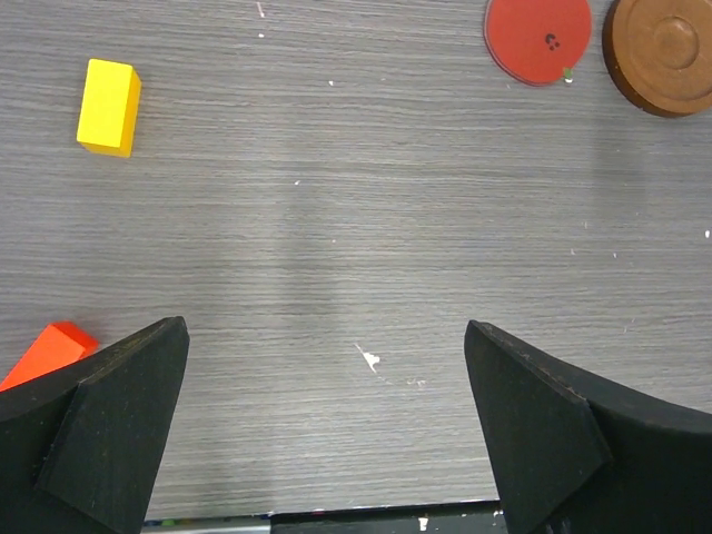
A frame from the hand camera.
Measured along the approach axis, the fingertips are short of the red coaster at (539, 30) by 27.3 centimeters.
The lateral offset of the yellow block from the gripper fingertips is 12.7 centimeters to the left.
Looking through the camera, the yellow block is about 28.2 centimeters away.
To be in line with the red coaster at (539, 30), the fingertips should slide 15.4 centimeters to the right.
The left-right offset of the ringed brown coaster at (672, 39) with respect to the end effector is 25.9 centimeters to the right.
